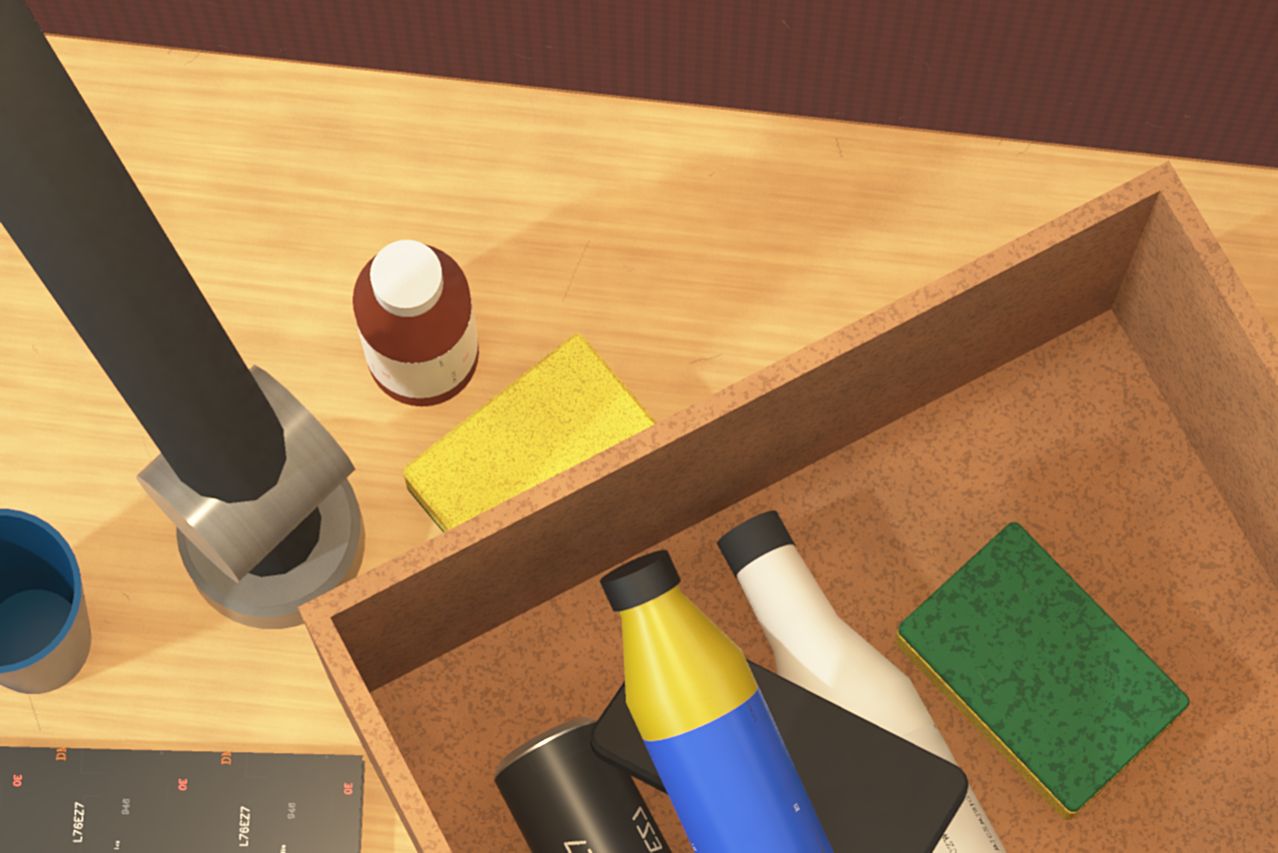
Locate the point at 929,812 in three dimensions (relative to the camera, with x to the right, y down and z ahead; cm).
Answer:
(12.0, 16.0, 152.5)

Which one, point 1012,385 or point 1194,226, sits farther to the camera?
point 1012,385

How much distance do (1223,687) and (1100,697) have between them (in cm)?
6.6

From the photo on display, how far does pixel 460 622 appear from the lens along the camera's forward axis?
158.6 centimetres

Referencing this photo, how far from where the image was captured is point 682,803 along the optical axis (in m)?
1.471

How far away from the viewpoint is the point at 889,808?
5.006 ft

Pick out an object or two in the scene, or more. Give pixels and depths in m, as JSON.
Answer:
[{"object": "bottle", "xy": [416, 324], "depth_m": 1.567}]

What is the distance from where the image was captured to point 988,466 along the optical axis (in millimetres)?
1649

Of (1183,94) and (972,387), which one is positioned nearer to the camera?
(972,387)

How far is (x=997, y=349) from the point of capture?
1.625 metres

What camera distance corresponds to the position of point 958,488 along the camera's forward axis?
1646 millimetres

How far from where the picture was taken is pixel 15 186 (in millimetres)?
1242

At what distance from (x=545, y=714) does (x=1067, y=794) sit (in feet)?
0.758

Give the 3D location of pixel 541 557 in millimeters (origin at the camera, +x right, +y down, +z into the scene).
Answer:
(-41, 55, 1551)

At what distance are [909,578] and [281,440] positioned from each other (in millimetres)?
308

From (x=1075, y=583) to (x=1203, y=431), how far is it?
0.090m

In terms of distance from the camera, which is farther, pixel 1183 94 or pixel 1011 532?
pixel 1183 94

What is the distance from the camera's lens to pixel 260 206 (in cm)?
168.5
